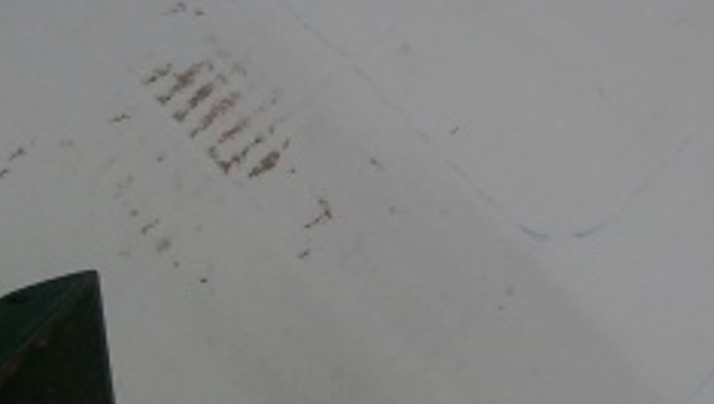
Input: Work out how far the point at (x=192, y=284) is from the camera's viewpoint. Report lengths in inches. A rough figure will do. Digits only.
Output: 10
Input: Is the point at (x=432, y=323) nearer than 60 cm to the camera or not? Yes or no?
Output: Yes.
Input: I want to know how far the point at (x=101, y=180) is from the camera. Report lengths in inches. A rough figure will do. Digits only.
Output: 11
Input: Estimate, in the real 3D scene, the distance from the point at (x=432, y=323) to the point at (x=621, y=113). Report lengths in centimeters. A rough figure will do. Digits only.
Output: 14
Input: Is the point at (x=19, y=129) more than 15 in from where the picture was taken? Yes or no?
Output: No.
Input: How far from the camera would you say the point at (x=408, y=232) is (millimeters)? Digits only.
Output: 279
